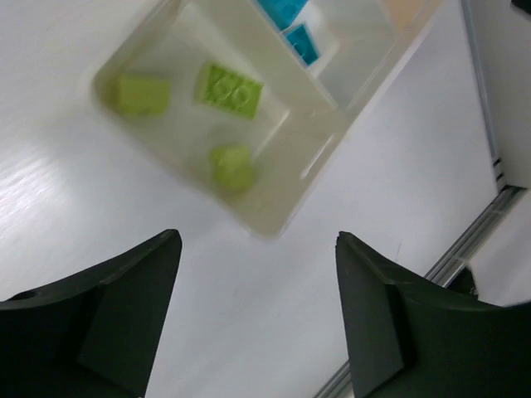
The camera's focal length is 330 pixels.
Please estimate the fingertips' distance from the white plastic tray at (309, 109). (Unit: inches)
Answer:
6.3 in
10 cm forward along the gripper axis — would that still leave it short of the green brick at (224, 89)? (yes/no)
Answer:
Yes
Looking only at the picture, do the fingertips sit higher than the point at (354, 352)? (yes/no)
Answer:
Yes
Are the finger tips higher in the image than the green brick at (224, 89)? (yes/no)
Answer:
No
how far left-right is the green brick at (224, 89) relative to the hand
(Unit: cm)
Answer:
Left 2.6 cm
